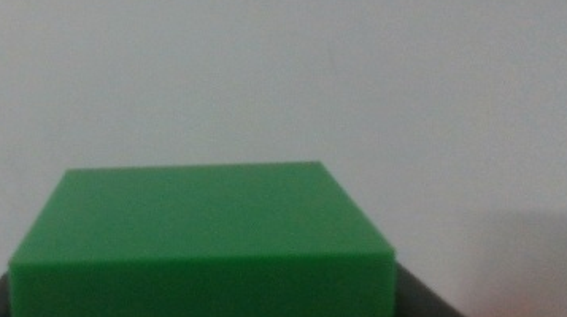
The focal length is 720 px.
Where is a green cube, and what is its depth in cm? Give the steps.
Position in the image: (204, 274)
Endpoints: (11, 293), (393, 293)
Size in pixels = 393 − 11 = 382 px
True size ≈ 5.3 cm
Distance = focal length × true size ÷ size in pixels = 720 × 5.3 ÷ 382 = 10.0 cm
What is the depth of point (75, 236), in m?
0.12
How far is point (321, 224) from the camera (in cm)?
12.0
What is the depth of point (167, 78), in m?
0.26
